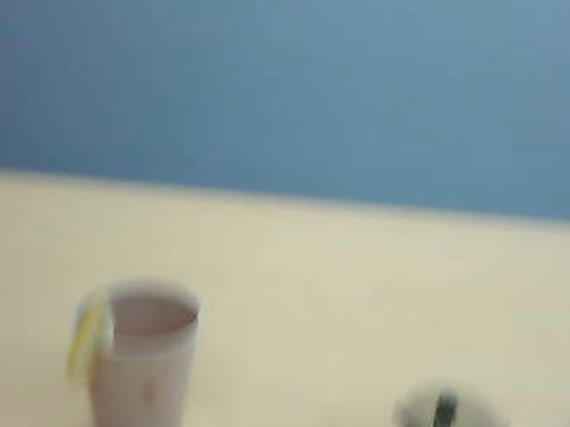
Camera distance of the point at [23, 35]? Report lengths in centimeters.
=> The point at [23, 35] sits about 146.8 cm away.
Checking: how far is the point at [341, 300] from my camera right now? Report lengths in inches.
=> About 26.5 in from the camera.
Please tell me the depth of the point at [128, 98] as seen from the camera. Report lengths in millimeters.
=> Approximately 1546 mm.
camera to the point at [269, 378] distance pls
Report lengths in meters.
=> 0.560 m.
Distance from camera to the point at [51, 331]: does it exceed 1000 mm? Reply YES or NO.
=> NO.
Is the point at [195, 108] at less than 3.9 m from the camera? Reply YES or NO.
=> YES.
